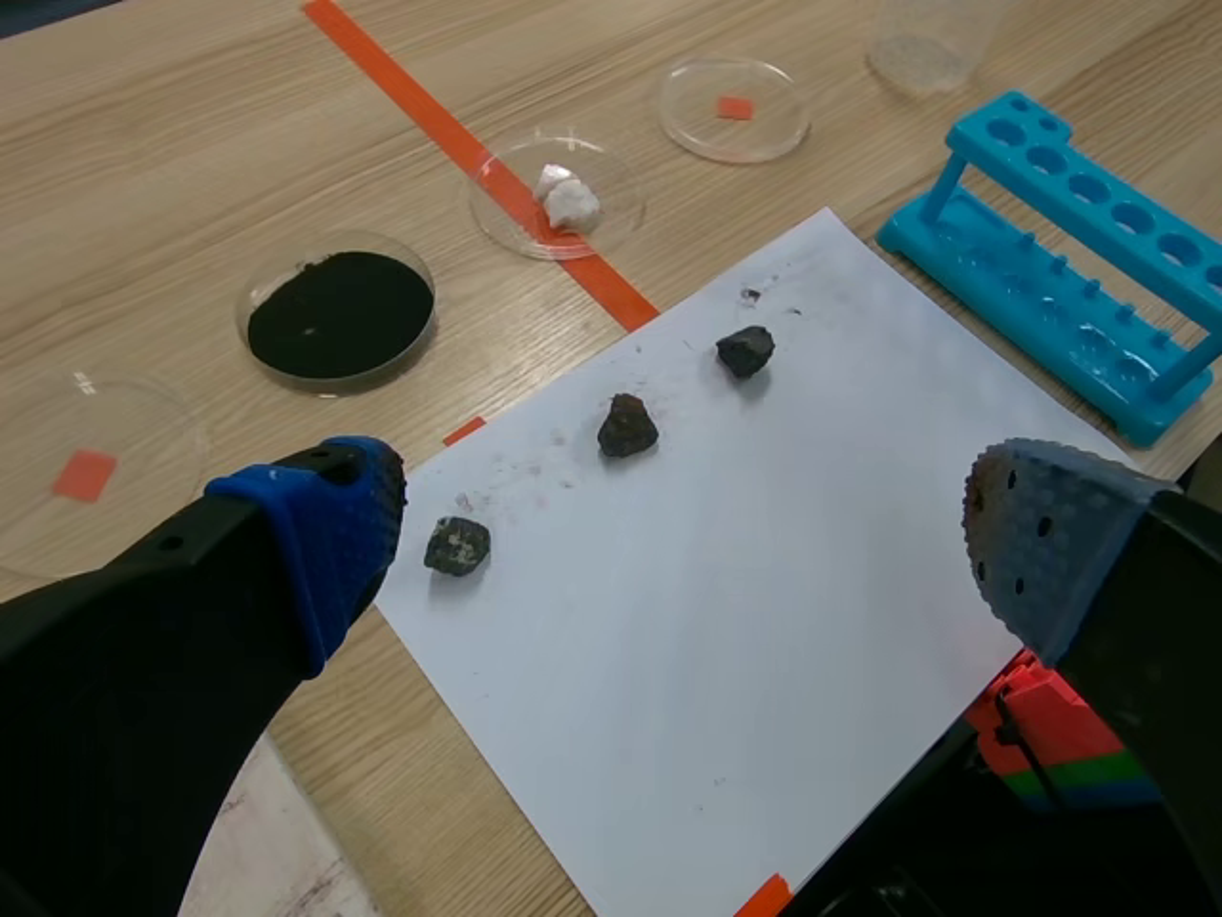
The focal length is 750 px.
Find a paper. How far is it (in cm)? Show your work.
Pixel: (715, 635)
Endpoints: (618, 344), (914, 762)
Size in pixels = sqrt((914 - 618)^2 + (762 - 344)^2) = 512 px
Real size ≈ 21.1 cm
Depth = focal length * real size / size in pixels = 750 * 21.1 / 512 = 30.9 cm
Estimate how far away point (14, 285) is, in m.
0.34
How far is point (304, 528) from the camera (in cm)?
9.3
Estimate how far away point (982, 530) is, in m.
0.11
